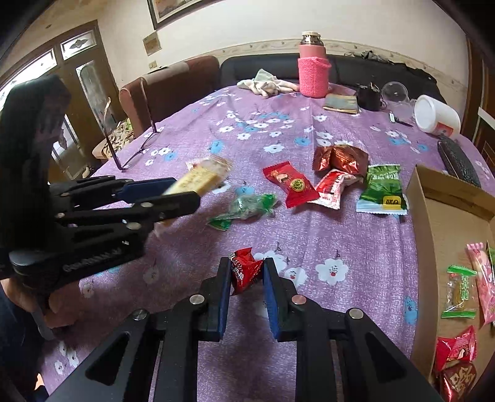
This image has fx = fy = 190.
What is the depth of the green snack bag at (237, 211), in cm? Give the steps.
Real size: about 7.0 cm
Endpoints: (208, 222), (276, 197)
Apparent size = sqrt((276 - 208)^2 + (222 - 197)^2) = 72 px
Depth = focal length * real size / apparent size = 190 * 7.0 / 72 = 18.5 cm
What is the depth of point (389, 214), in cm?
14.3
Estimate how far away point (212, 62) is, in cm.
132.9
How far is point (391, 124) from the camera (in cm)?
27.0
